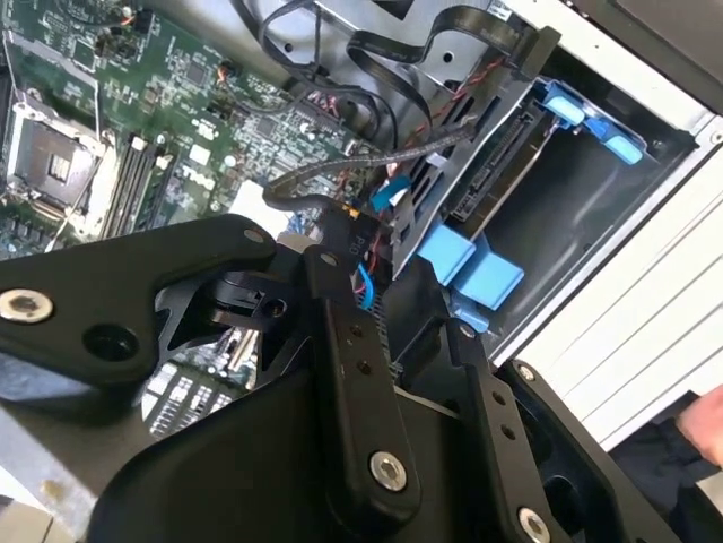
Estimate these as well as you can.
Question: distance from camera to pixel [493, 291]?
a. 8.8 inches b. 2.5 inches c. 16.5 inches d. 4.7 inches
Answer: a. 8.8 inches

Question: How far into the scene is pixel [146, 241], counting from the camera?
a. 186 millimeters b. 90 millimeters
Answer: b. 90 millimeters

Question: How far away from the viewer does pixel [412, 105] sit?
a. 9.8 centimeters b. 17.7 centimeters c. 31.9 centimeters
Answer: c. 31.9 centimeters

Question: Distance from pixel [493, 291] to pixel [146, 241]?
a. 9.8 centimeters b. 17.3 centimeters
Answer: b. 17.3 centimeters

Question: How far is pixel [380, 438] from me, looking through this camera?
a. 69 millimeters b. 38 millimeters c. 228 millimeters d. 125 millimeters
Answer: a. 69 millimeters

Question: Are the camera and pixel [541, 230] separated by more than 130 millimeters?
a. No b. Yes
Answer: b. Yes

